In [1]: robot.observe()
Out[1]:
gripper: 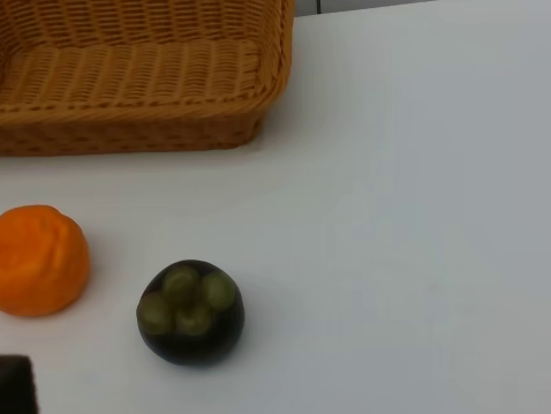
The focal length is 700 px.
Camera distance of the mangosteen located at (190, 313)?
Roughly 38.7 cm from the viewpoint.
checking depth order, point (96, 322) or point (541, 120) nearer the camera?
The nearer one is point (96, 322).
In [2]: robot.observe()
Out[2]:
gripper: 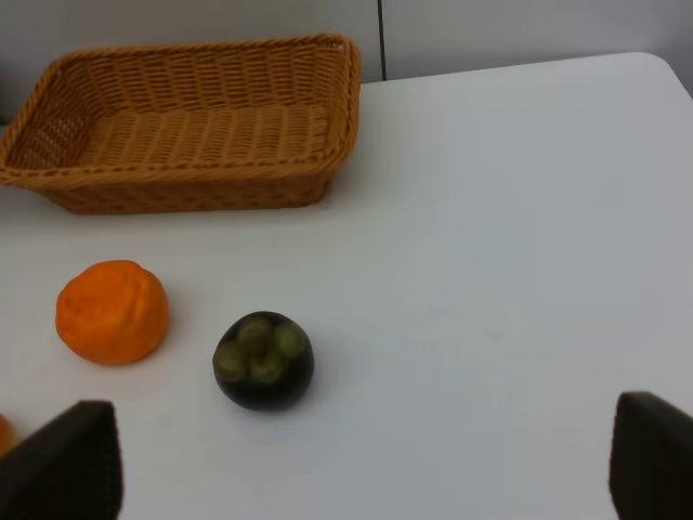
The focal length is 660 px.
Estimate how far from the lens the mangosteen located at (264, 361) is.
I'd estimate 38.6 cm.
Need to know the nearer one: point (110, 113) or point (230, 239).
Point (230, 239) is closer to the camera.
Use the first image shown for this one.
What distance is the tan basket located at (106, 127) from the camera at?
Its depth is about 49.8 cm.
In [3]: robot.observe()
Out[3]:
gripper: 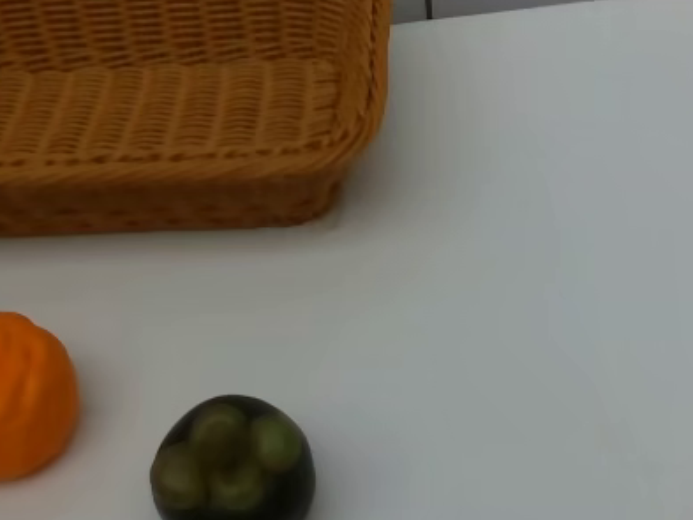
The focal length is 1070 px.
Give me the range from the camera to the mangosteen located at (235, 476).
About 38.4 cm from the camera.
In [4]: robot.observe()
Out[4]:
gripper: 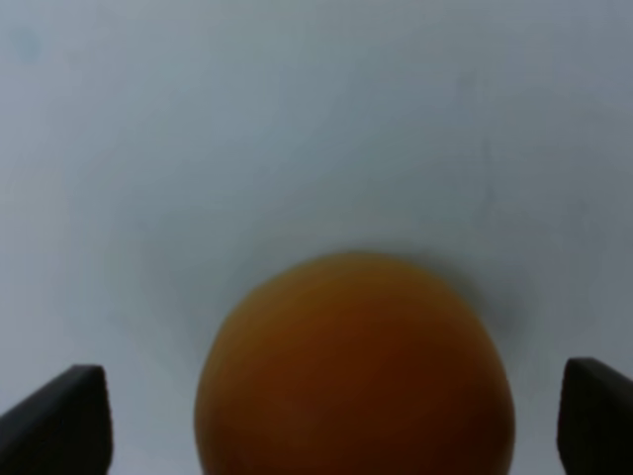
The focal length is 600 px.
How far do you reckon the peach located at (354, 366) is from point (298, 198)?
roughly 5.1 cm
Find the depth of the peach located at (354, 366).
The peach located at (354, 366) sits about 12.4 cm away.
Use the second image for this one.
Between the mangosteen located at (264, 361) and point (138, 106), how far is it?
About 38.0 cm.
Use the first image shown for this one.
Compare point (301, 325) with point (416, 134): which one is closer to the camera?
Point (301, 325) is closer.
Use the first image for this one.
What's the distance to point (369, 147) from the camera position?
Point (369, 147) sits about 53.0 cm away.
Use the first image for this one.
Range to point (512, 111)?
Around 54.4 cm.
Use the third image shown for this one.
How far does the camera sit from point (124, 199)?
About 50.9 cm from the camera.
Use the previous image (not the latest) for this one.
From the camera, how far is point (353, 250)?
Depth: 52.5 cm.
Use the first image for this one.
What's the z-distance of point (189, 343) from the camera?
That's 38.4 cm.
